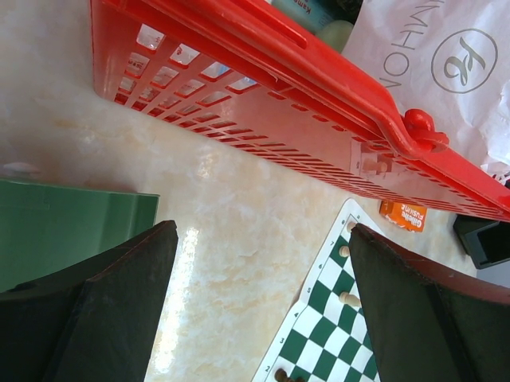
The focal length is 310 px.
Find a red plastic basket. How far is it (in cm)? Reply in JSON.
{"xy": [300, 126], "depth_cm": 19.4}
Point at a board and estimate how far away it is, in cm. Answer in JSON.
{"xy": [321, 342], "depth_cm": 43.9}
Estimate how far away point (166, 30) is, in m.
0.09
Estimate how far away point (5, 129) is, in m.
0.24
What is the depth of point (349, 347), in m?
0.47
